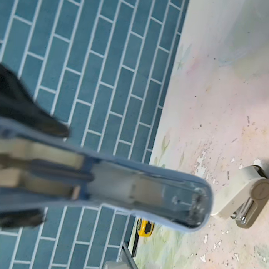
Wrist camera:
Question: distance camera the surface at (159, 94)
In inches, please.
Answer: ~32.0 in

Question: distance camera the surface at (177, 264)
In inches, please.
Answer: ~15.7 in

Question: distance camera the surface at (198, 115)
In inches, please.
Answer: ~18.9 in

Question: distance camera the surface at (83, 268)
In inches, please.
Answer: ~29.8 in

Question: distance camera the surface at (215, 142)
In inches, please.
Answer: ~15.2 in

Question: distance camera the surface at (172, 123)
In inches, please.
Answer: ~24.8 in

